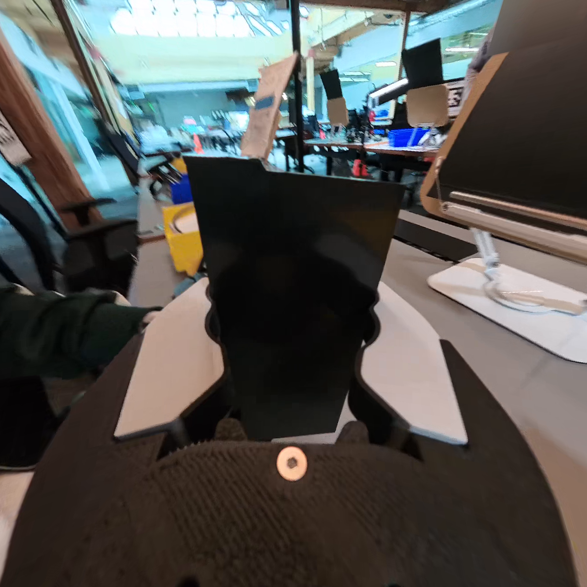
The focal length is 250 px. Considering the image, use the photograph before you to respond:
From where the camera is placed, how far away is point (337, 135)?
2.937 metres

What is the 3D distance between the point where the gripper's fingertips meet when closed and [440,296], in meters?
0.367

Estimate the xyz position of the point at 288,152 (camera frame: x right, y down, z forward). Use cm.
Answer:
(-8.8, -233.3, 407.2)

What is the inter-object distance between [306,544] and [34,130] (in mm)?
2008

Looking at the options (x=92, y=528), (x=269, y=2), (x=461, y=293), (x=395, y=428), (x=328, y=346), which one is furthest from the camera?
(x=269, y=2)

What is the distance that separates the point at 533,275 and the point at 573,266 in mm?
89

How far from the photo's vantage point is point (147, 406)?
0.065 metres

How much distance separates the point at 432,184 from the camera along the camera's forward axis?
0.387 metres

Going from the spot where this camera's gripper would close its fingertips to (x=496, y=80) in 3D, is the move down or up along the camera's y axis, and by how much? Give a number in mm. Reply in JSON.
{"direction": "up", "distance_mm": 270}

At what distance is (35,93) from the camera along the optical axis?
50.86 inches

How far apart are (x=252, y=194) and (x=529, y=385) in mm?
366

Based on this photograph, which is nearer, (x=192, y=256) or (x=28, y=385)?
(x=28, y=385)

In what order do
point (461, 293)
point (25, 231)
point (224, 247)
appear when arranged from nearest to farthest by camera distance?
point (224, 247), point (461, 293), point (25, 231)

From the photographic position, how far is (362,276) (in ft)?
0.348

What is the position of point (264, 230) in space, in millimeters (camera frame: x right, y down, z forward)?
(-11, -23, 91)

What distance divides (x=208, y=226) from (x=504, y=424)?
106mm

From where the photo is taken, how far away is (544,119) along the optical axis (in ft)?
0.906

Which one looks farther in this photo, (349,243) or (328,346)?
(328,346)

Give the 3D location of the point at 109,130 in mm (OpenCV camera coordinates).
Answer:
(-1448, -1279, 1936)

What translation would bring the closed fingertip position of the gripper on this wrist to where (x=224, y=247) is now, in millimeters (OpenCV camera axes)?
(-26, -10, -51)

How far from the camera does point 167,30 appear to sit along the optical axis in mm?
4626

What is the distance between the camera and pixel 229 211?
0.087 meters

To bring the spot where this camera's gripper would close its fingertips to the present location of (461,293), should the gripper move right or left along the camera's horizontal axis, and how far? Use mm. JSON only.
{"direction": "right", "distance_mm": 279}

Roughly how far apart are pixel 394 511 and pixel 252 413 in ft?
0.384

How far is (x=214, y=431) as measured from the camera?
0.234ft

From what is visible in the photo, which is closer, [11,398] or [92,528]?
[92,528]

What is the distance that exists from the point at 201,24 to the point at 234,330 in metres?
7.084
